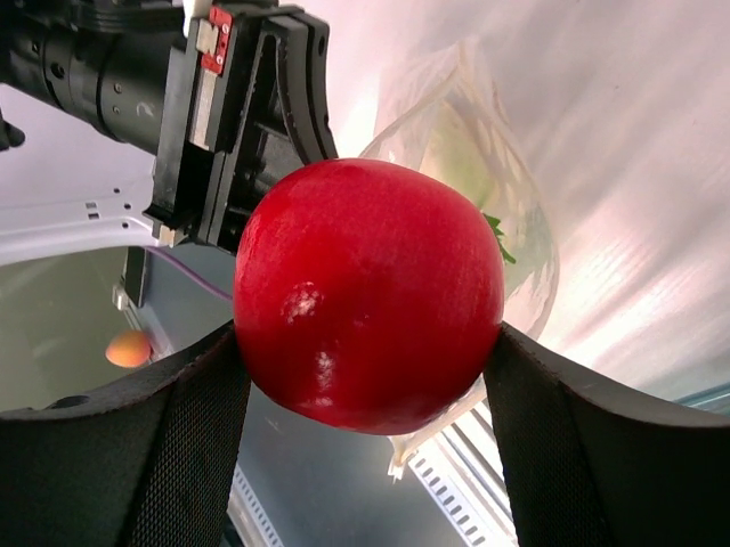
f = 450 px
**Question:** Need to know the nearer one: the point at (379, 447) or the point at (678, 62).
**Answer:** The point at (678, 62).

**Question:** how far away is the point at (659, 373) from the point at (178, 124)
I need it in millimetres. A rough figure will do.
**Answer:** 357 millimeters.

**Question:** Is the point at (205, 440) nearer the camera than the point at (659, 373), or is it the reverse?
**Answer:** The point at (205, 440).

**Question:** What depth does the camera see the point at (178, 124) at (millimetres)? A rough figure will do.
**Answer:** 170 millimeters.

